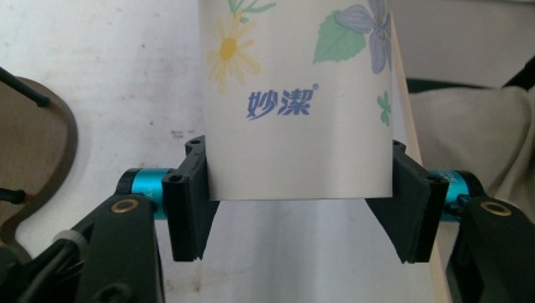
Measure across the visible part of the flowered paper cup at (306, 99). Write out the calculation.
True span ≈ 4.5 cm
Edges: (203, 99), (389, 99)
Span in pixels = 389 − 203 = 186 px
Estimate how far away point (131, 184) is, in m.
0.073
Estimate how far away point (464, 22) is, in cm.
101.4
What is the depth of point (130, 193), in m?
0.071
